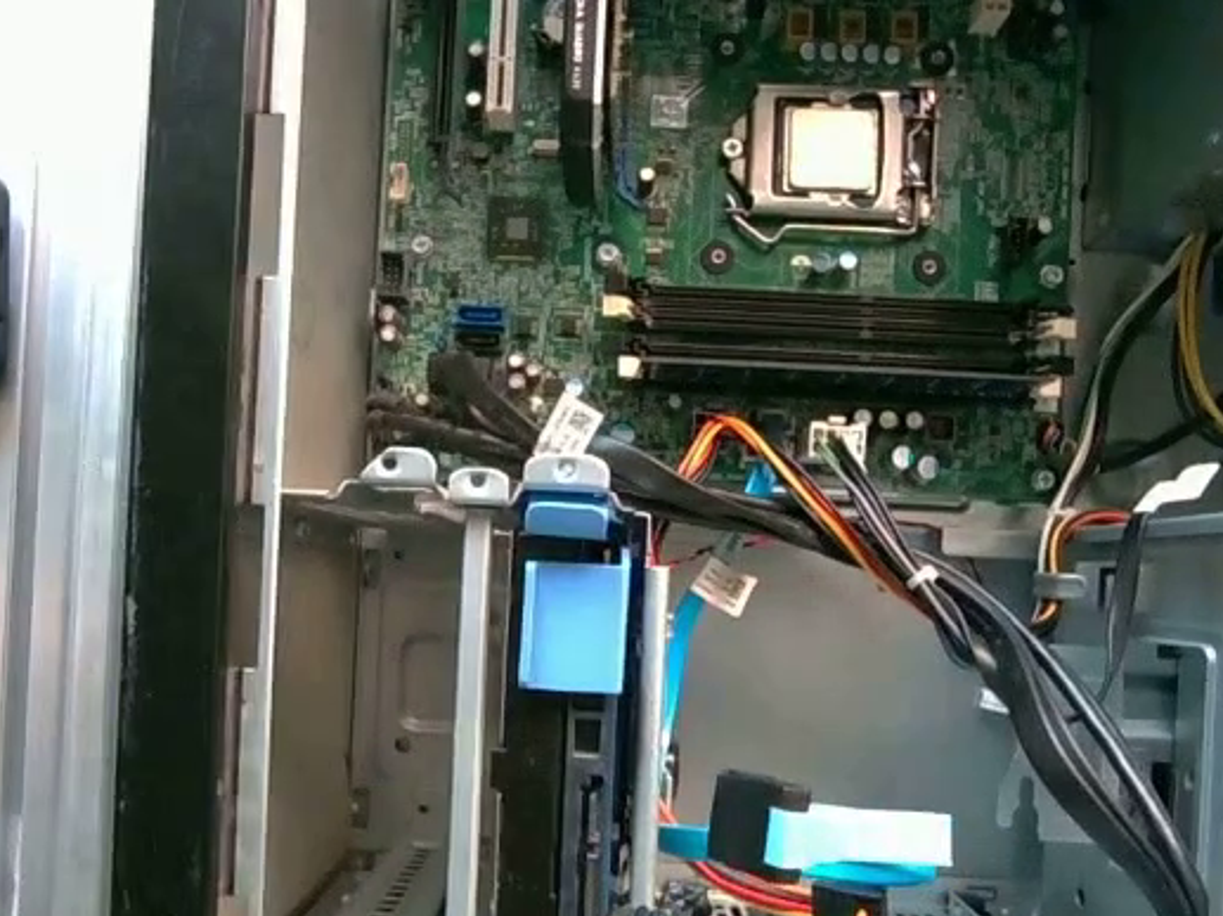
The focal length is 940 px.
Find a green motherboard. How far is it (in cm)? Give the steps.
Pixel: (942, 93)
Endpoints: (384, 229), (1067, 252)
Size in the image = sqrt((1067 - 384)^2 + (252 - 229)^2) = 683 px
True size ≈ 24.2 cm
Depth = focal length * true size / size in the image = 940 * 24.2 / 683 = 33.3 cm
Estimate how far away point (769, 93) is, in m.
0.33
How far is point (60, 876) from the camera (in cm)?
35.2
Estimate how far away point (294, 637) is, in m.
0.27
